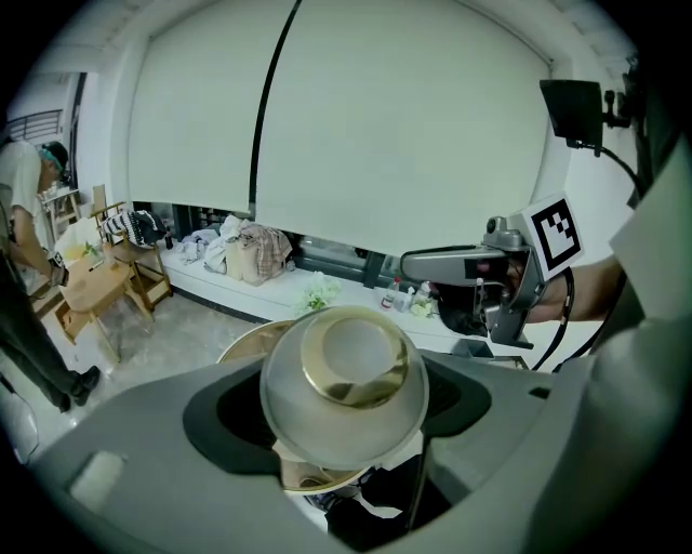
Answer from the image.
* **less depth (the small container @ 343,373 vs the round table @ 247,341):** the small container
* **camera-to-point at 310,344 distance:** 0.079 meters
* **the point at 444,201 depth value:** 0.793 meters
* **depth order the point at 443,172 vs the point at 305,255 - farther:** the point at 305,255
* **depth reading for the point at 285,202:** 0.886 meters
* **the point at 360,168 camera distance:** 0.762 meters
